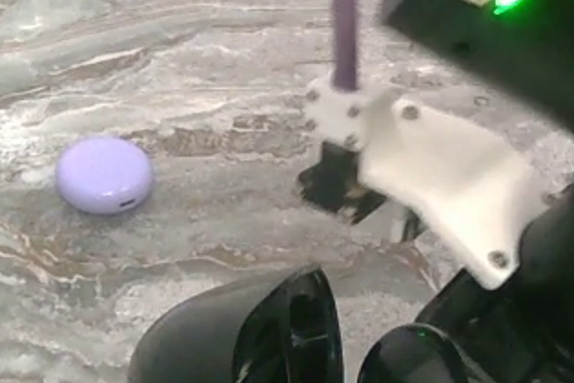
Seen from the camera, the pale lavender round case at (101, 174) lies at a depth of 38 cm.
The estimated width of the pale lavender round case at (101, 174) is 5 cm.
